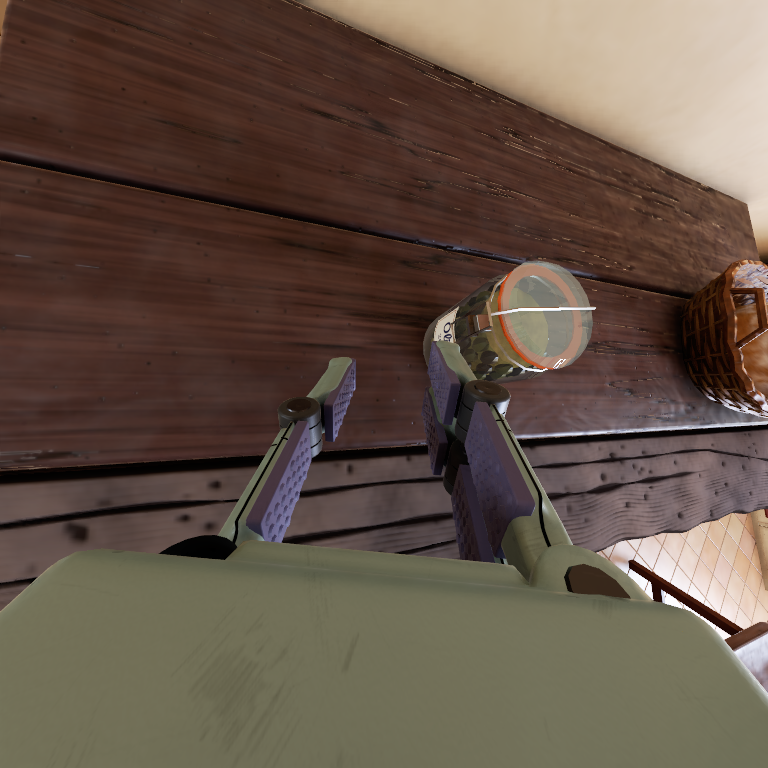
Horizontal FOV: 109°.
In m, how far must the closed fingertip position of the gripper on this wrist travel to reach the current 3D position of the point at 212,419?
0.20

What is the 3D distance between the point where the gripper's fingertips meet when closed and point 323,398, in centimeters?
3.6

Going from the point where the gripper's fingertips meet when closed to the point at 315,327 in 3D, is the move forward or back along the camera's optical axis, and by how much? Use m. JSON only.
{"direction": "forward", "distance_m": 0.162}

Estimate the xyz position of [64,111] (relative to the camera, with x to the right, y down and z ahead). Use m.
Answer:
(-0.291, -0.248, 0.245)

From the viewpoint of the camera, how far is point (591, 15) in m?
0.36

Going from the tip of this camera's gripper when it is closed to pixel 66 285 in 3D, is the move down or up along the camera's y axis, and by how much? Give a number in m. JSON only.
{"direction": "up", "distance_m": 0.088}

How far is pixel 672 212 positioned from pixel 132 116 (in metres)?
0.91

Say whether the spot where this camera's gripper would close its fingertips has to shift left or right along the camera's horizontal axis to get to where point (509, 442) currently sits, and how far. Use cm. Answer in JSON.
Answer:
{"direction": "right", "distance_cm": 2.8}

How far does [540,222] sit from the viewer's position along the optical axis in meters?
0.43

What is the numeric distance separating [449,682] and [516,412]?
381 millimetres

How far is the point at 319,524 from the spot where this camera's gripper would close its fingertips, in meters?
0.20

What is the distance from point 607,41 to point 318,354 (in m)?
0.61

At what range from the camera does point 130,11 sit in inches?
10.82

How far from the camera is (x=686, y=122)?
0.50 m

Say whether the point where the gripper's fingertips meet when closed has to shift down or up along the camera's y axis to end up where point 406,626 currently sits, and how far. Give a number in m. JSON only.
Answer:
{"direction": "down", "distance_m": 0.023}

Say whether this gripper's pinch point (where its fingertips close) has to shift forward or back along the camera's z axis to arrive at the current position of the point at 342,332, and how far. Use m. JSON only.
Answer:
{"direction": "forward", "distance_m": 0.171}

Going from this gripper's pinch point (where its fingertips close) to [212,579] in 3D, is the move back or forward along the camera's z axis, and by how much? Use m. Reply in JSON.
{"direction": "back", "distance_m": 0.098}

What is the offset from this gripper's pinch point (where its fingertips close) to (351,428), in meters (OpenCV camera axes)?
(-0.038, 0.044, 0.160)

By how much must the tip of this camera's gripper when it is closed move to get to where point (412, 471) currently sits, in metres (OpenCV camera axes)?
(0.030, 0.096, 0.176)

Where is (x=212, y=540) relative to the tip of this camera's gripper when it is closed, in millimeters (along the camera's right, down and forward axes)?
(-35, 25, -80)
